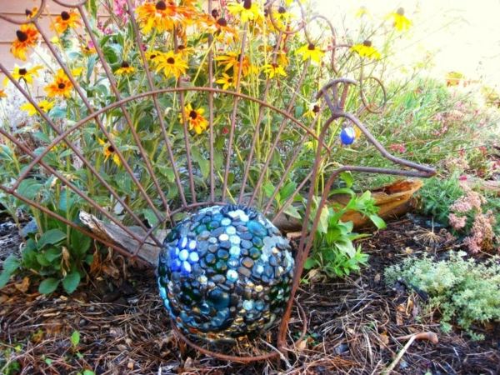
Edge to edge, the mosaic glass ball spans 0.2m.
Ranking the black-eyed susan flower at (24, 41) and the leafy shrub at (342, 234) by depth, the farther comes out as the leafy shrub.
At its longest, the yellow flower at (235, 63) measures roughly 0.1m.
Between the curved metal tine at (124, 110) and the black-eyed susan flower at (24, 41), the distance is 0.2m.
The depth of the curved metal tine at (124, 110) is 1.2m.
